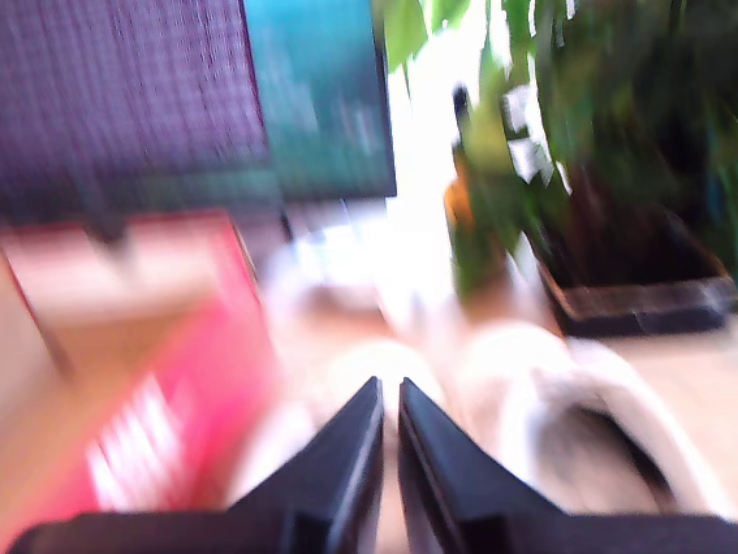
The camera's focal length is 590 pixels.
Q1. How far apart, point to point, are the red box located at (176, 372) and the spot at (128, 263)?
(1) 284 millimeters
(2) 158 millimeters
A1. 2

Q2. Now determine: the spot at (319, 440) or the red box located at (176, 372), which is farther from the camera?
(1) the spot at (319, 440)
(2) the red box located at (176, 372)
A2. 2

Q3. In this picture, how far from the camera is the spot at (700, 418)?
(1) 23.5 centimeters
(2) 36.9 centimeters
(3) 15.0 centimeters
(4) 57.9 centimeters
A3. 2

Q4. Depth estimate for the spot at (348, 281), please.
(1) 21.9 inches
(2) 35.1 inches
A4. 1

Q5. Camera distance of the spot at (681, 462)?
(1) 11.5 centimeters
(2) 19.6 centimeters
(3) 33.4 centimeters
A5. 3

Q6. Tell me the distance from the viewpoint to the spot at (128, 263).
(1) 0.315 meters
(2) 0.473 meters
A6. 2

